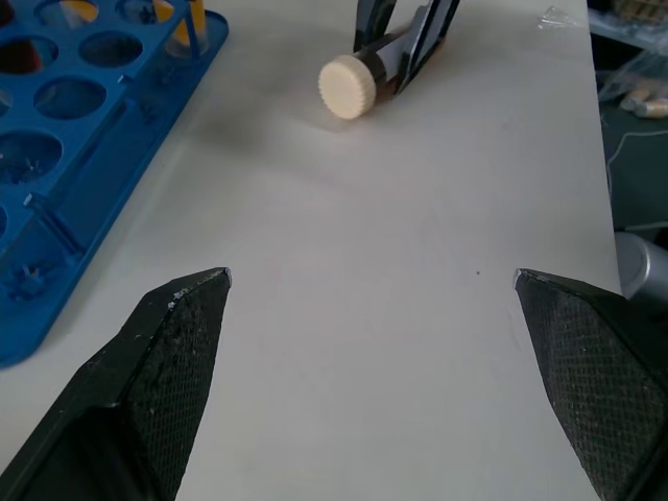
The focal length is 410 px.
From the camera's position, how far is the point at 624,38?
1182 mm

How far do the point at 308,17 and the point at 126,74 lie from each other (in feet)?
0.511

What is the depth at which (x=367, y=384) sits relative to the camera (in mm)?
167

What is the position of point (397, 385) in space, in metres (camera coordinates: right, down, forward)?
(0.025, 0.055, 0.168)

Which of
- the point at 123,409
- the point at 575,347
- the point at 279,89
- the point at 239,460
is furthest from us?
the point at 279,89

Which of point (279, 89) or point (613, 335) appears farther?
point (279, 89)

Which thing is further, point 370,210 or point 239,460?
point 370,210

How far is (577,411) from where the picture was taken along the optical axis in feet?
0.247

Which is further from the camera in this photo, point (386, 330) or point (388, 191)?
point (388, 191)

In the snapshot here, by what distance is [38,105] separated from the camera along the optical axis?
16.9 centimetres

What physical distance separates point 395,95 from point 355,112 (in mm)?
38

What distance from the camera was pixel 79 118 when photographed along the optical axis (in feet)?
0.541

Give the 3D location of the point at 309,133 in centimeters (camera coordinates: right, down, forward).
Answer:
(-1.5, -6.8, 23.5)

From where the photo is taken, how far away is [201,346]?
81 millimetres

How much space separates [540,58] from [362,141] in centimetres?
17.0

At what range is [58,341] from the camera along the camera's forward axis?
0.163 metres

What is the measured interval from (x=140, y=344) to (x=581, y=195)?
25.0cm

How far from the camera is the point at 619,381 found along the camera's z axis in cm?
6.3

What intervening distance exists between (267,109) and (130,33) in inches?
3.06

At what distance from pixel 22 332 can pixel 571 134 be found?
315mm

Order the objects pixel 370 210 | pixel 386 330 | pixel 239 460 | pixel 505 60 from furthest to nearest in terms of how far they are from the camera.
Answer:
pixel 505 60 → pixel 370 210 → pixel 386 330 → pixel 239 460

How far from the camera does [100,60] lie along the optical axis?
192 millimetres

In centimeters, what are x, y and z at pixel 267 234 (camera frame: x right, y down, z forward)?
(-3.2, -0.9, 19.9)
